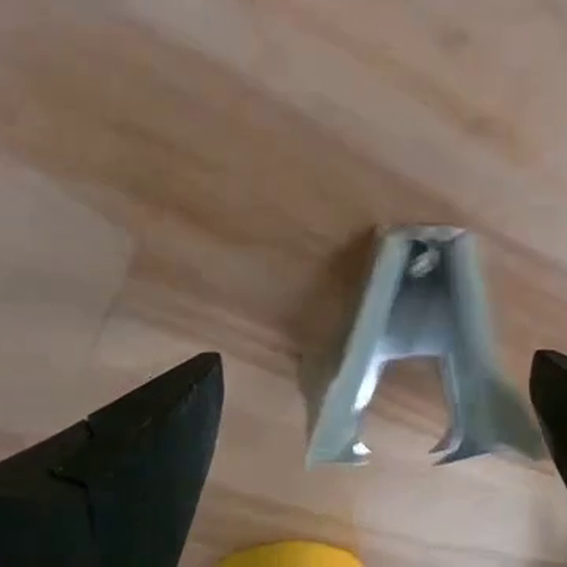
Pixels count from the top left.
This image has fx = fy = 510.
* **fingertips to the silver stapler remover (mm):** 16
